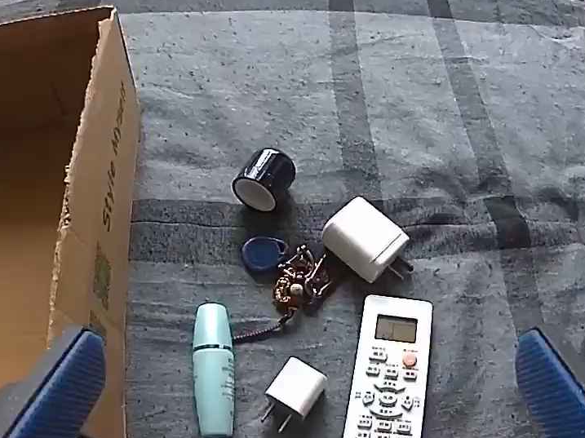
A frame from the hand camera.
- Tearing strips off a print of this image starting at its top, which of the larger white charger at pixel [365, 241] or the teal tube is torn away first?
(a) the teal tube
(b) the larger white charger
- b
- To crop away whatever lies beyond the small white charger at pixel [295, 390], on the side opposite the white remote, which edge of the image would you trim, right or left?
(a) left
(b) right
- a
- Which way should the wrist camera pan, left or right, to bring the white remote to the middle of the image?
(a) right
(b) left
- a
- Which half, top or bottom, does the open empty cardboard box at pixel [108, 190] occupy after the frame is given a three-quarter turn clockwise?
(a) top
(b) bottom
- b
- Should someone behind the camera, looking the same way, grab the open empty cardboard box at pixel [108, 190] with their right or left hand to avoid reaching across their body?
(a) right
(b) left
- b
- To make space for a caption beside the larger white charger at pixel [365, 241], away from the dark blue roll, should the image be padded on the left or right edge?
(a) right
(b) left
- a
